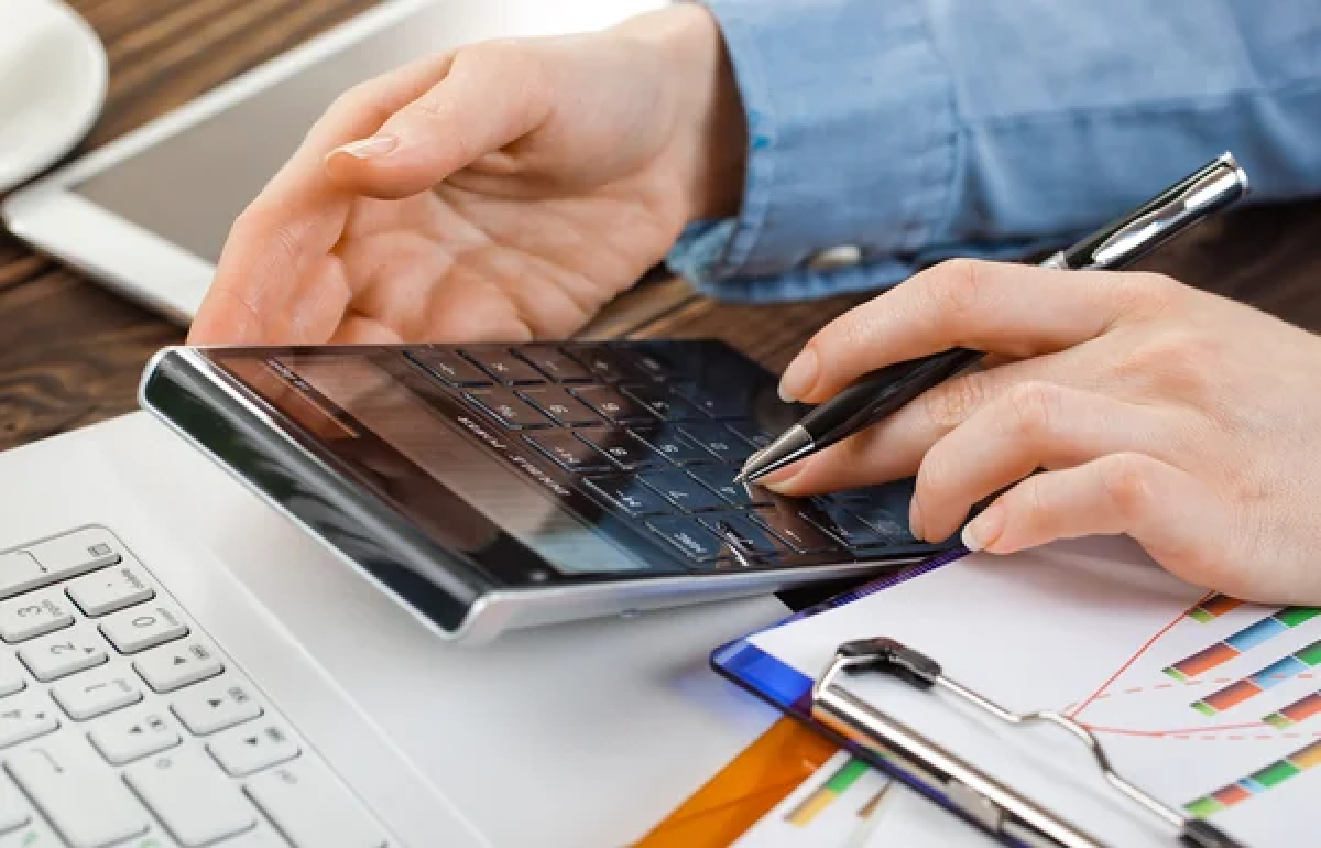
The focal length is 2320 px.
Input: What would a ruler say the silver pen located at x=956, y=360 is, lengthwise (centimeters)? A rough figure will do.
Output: 13
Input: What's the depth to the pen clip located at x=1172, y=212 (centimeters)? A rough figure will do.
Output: 50
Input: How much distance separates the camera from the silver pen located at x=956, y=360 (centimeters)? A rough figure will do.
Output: 49
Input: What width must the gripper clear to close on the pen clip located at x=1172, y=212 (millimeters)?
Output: 6
